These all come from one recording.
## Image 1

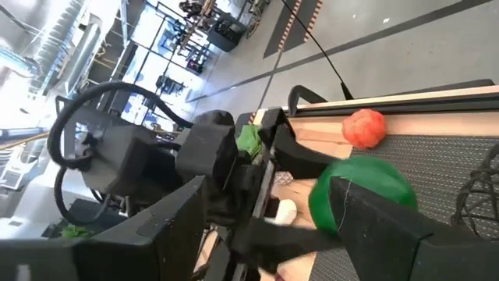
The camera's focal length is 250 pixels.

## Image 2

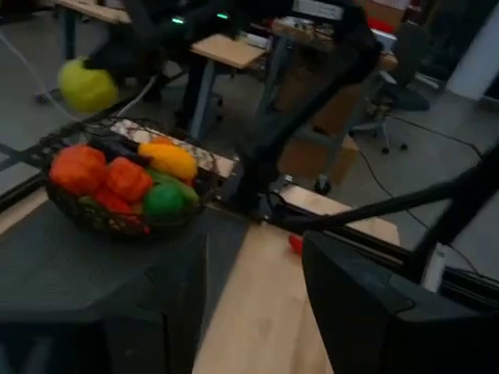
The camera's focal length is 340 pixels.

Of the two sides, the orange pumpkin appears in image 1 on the right.
